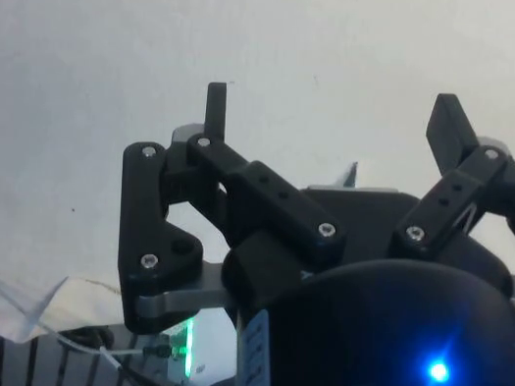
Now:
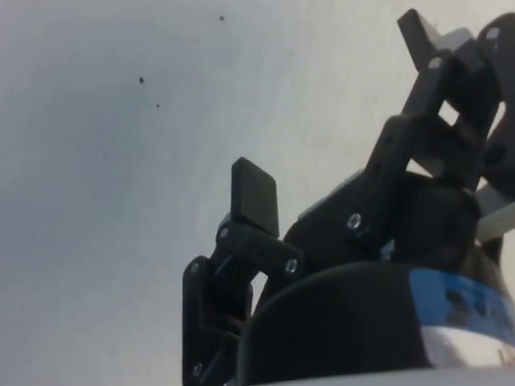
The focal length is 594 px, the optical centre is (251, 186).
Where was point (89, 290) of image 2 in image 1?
[106, 75]
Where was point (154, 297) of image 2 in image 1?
[165, 84]
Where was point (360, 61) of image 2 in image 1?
out of view
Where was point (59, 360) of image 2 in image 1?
[72, 153]
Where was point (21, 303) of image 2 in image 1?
[41, 88]
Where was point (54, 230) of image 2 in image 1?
[78, 8]
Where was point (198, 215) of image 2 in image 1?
out of view
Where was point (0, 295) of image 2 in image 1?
[22, 79]
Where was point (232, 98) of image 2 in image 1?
out of view
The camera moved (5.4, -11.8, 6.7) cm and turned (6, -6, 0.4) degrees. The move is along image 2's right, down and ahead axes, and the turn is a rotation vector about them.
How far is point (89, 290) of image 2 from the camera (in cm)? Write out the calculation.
In image 1: (106, 75)
Lens distortion: small
Without the rotation = (106, 75) rotated by (-6, 6, -0.4) degrees = (172, 141)
Parallax in y = 141 − 290 = -149 px
Pixels from centre = 141 − 186 = -45 px
Depth = (focal length × move down − pixels from centre × move ahead) ÷ parallax = (594 × (-11.8) − (-45) × 6.7) ÷ (-149) = (-7009.2 − (-301.5)) ÷ (-149) = -6707.7 ÷ (-149) = 45.0 cm
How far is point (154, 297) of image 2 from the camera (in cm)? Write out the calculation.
In image 1: (165, 84)
Lens distortion: small
Without the rotation = (165, 84) rotated by (-6, 6, -0.4) degrees = (228, 148)
Parallax in y = 148 − 297 = -149 px
Pixels from centre = 148 − 186 = -38 px
Depth = (focal length × move down − pixels from centre × move ahead) ÷ parallax = (594 × (-11.8) − (-38) × 6.7) ÷ (-149) = (-7009.2 − (-254.6)) ÷ (-149) = -6754.6 ÷ (-149) = 45.3 cm
